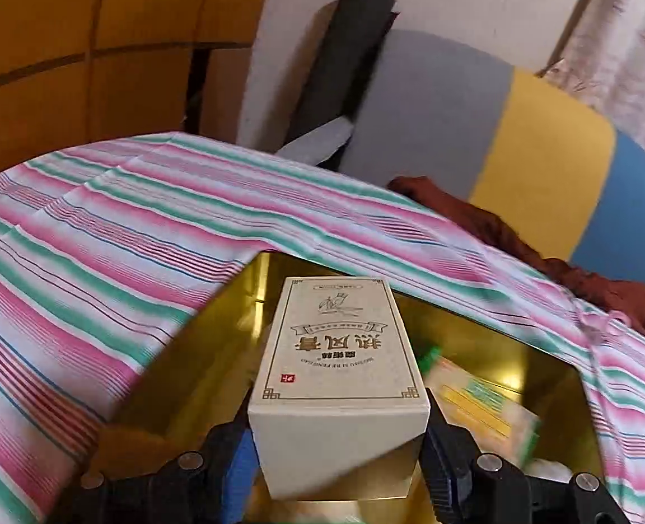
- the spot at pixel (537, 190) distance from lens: 83 cm
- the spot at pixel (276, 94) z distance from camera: 122 cm
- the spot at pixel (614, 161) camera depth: 73 cm
